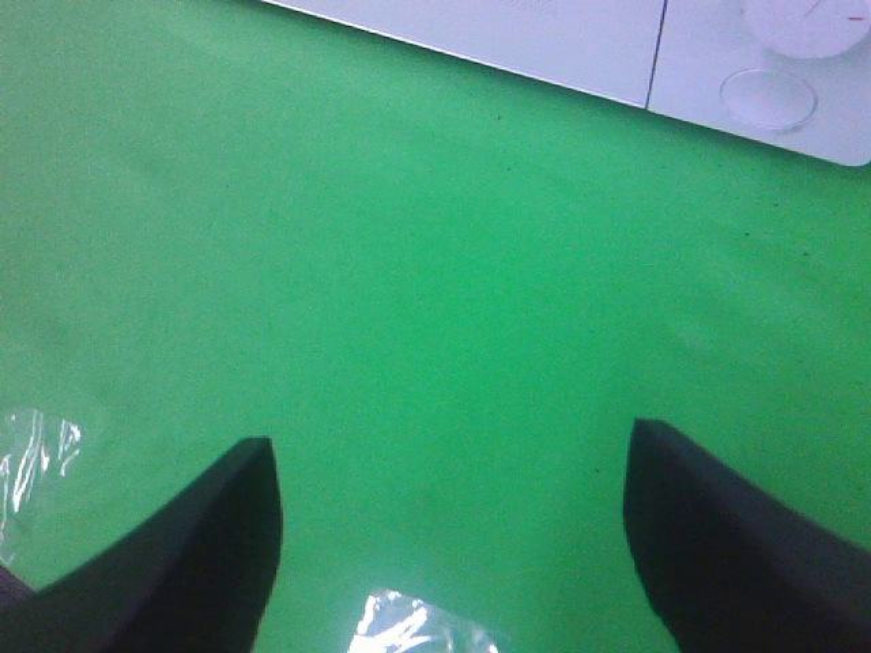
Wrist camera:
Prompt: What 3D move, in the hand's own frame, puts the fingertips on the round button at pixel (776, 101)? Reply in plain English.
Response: Looks like 0.129m to the right, 0.051m up and 0.161m forward.

